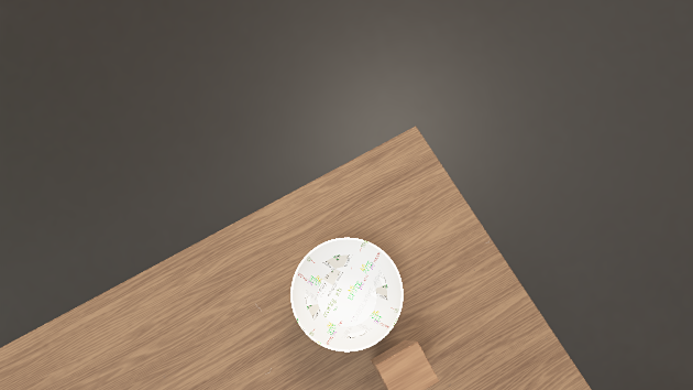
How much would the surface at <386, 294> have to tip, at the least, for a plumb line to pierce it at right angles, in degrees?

58

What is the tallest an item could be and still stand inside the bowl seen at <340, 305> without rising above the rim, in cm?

5.0

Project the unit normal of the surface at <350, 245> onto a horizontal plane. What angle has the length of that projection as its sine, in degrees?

67

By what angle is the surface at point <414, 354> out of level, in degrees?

0

